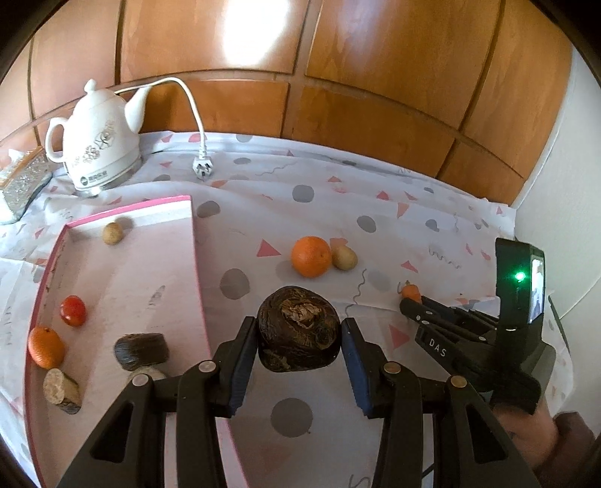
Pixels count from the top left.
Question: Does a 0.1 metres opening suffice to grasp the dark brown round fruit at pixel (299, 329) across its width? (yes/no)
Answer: Yes.

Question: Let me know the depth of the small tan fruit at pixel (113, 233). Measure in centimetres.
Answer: 19.3 centimetres.

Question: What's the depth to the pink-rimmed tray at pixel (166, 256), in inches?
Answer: 8.2 inches.

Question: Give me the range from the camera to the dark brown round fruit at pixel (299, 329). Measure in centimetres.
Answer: 10.1 centimetres.

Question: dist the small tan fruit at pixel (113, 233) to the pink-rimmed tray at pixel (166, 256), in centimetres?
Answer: 7.6 centimetres.

